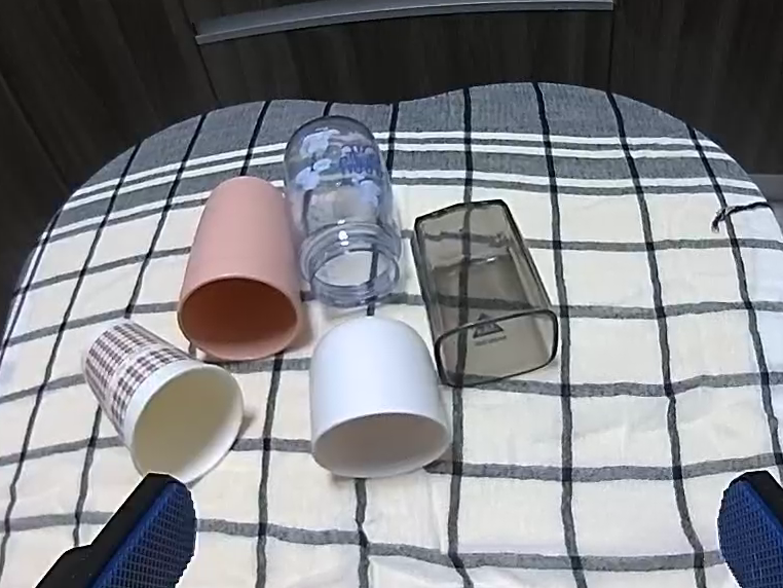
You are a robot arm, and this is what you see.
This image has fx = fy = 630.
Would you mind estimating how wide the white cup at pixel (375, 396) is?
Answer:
I'd put it at 6 cm.
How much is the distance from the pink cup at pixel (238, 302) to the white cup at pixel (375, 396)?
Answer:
About 15 cm apart.
